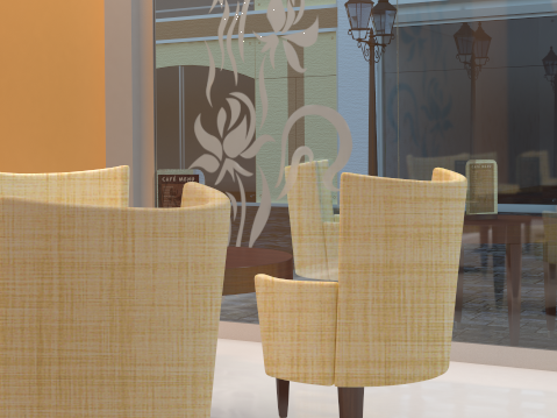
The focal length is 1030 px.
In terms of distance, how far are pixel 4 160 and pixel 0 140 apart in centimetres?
11

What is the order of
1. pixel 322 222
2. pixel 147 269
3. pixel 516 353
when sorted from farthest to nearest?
pixel 322 222 > pixel 516 353 > pixel 147 269

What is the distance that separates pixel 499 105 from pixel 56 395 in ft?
12.2

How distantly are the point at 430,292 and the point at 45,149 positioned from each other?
3.05 meters

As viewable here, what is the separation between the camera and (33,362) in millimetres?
1799

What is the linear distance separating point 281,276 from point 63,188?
1.50m

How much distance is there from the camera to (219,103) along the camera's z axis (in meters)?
5.89

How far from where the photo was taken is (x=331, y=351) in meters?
3.24

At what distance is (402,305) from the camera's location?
10.6 feet

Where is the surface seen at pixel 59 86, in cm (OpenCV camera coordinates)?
(-124, -69, 579)

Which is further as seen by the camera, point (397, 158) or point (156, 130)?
point (156, 130)

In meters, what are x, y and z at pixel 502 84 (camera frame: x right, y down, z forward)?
(1.11, -0.62, 5.12)

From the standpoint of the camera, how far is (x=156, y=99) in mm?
6094

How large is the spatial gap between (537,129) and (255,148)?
158 cm

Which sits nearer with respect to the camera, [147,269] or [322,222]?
[147,269]

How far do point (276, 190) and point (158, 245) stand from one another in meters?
3.88

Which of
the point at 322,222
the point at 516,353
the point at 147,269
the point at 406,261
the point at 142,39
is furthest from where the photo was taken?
the point at 142,39

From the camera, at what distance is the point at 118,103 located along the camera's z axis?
6120 mm

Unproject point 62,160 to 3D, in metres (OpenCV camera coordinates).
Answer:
(-1.23, -0.28, 5.83)

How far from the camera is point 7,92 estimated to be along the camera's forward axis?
5.42 metres

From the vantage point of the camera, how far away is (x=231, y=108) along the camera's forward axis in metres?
5.85

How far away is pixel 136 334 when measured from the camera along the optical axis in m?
1.88

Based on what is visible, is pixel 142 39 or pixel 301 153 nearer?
pixel 301 153
